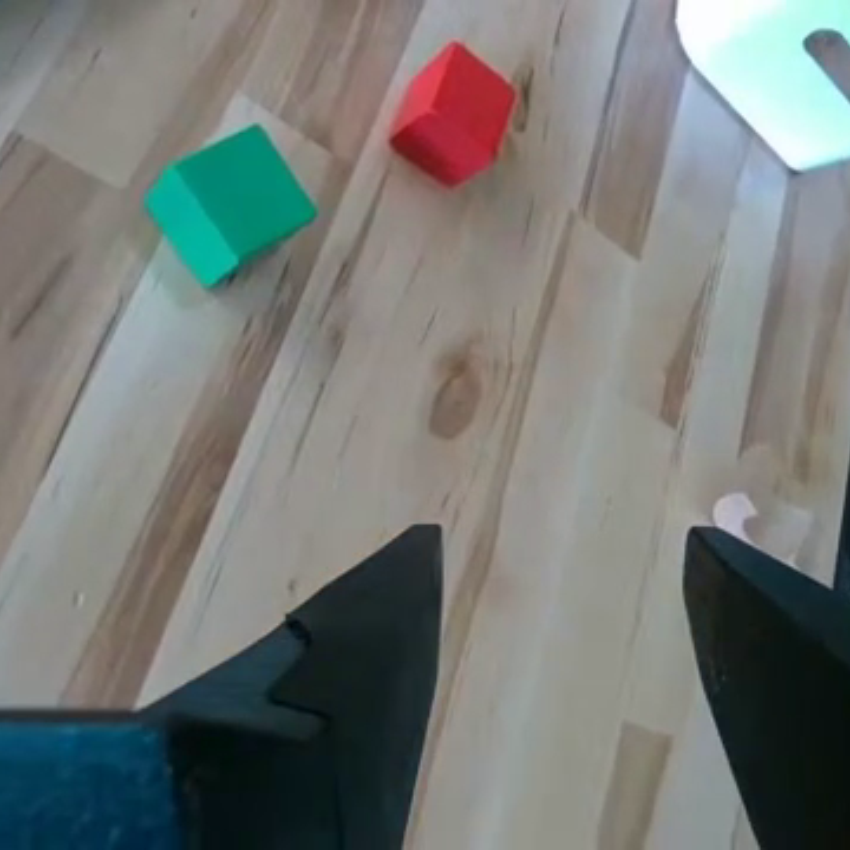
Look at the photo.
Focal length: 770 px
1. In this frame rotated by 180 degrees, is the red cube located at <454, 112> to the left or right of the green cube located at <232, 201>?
Left.
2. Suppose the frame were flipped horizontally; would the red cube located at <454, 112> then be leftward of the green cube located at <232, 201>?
Yes.
